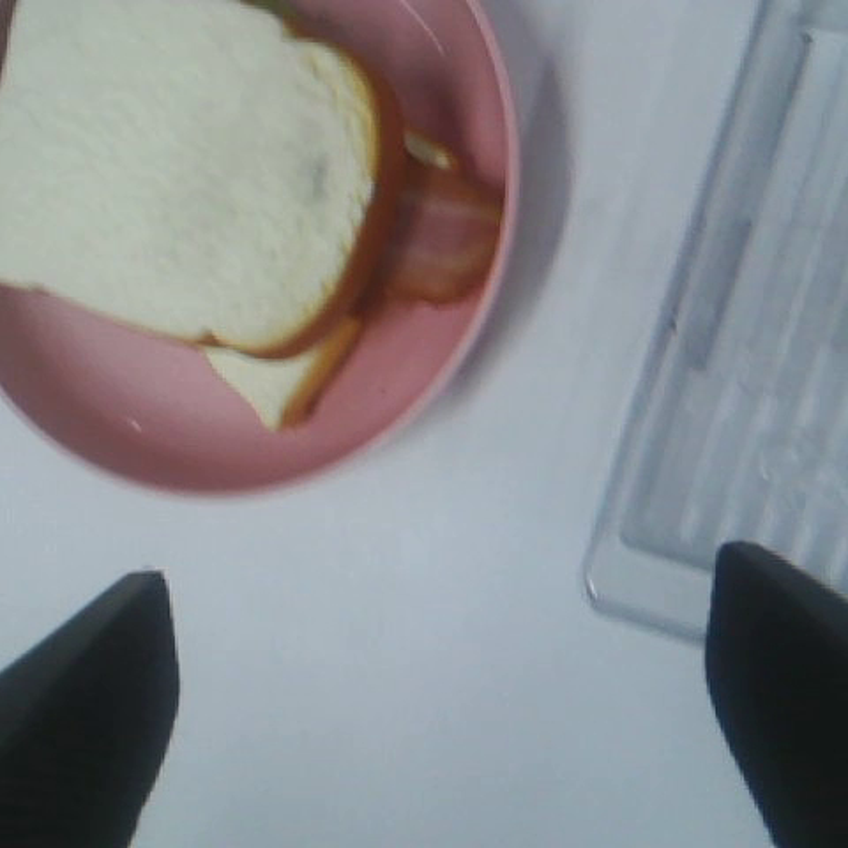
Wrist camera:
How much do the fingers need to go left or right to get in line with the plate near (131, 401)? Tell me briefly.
0.101 meters to the left or so.

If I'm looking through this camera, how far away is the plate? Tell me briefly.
Approximately 0.318 meters.

